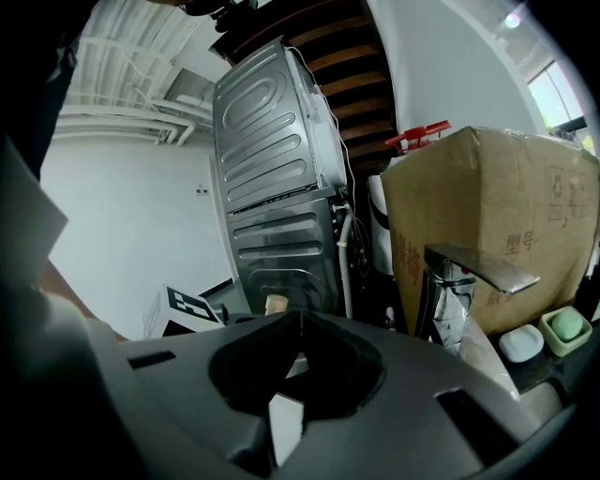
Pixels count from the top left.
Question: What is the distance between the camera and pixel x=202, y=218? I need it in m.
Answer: 1.76

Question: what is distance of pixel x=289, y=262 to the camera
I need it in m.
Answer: 0.52

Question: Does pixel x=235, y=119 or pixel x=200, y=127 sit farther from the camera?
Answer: pixel x=200, y=127

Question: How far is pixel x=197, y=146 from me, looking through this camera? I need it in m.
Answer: 1.64

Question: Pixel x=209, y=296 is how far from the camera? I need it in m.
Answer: 1.74

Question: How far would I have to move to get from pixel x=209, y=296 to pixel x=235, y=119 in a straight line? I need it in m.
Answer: 2.11

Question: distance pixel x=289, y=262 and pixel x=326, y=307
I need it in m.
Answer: 0.22

